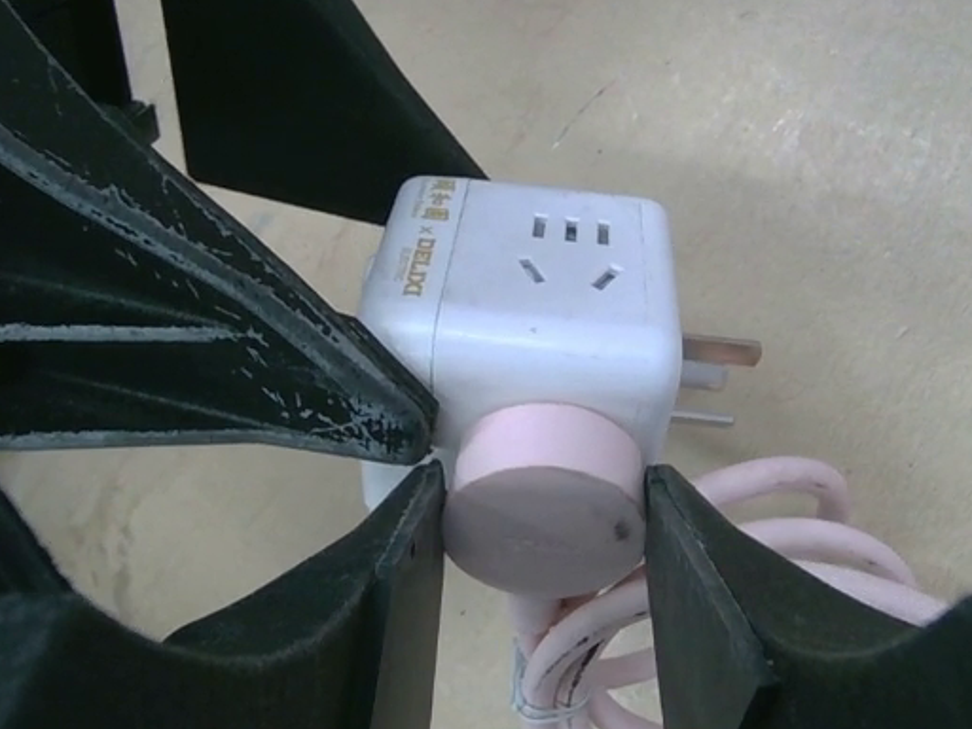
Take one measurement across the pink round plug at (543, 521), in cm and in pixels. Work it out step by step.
Physical span ≈ 3.4 cm
Edge pixels: (543, 404), (543, 595)
Span in the image = 595 − 404 = 191 px
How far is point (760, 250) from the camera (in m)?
0.232
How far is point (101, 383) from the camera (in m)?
0.134
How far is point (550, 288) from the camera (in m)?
0.146
